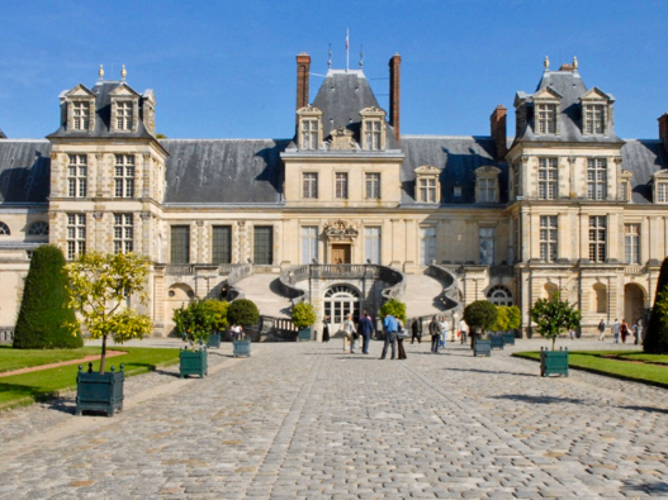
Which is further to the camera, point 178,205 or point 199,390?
point 178,205

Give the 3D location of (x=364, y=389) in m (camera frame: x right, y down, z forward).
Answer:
(0.62, 2.82, 17.31)

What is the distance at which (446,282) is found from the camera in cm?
4517

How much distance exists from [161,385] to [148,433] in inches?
282

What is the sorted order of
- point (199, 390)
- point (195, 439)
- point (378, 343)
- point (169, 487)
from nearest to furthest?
point (169, 487) → point (195, 439) → point (199, 390) → point (378, 343)

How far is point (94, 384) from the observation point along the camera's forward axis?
13850 mm

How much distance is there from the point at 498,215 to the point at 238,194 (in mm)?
15147

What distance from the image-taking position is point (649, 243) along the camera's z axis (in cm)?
4898

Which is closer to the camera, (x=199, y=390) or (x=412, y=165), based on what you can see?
(x=199, y=390)

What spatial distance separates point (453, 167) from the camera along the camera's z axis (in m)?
51.6

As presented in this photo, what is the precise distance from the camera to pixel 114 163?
1800 inches

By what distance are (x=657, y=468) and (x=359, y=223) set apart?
40433mm

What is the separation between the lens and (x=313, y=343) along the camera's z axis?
3720 centimetres

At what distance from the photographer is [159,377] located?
67.7 ft

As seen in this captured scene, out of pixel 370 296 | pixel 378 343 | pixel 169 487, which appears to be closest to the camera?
pixel 169 487

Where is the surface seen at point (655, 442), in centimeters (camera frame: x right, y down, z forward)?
(407, 244, 1075)

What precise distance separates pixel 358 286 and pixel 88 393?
3123 centimetres

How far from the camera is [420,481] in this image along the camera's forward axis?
8466mm

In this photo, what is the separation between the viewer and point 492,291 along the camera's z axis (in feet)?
155

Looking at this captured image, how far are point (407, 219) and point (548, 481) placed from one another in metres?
41.0

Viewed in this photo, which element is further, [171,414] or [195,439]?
[171,414]

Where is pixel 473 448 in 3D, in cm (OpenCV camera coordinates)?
(168, 240, 1027)

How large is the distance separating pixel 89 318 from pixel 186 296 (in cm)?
3166
